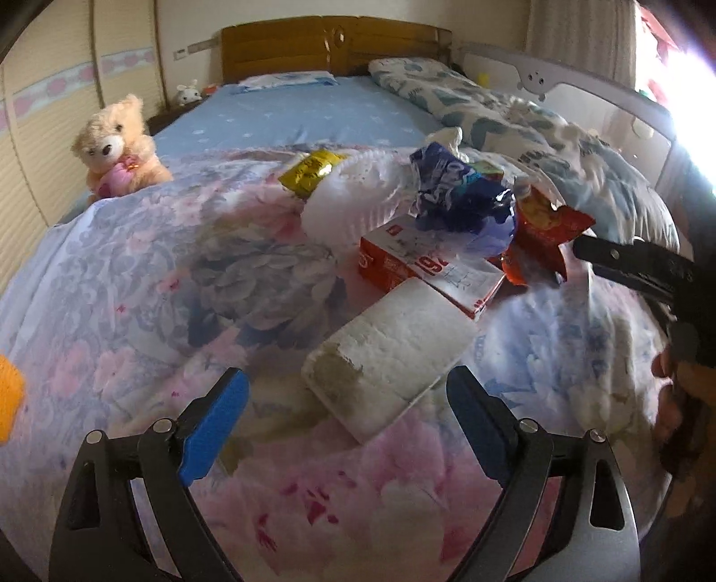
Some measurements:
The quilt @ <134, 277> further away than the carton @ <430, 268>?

yes

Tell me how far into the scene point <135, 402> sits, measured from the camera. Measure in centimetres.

12 cm

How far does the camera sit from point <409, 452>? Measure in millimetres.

115 mm

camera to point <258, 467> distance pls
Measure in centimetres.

11 cm

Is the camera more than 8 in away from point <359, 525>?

no

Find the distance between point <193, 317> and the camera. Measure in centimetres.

17 cm

